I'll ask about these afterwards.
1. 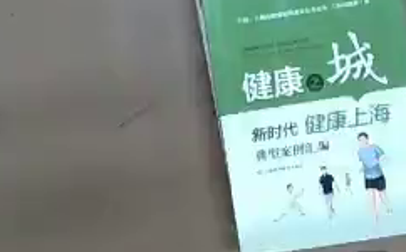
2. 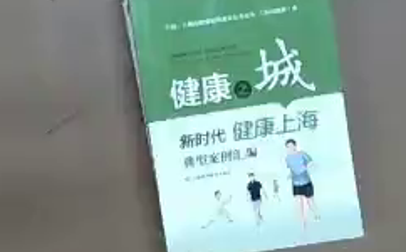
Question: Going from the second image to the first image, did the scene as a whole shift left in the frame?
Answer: no

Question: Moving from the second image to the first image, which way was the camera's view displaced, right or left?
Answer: left

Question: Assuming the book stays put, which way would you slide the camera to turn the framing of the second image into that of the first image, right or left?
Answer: left

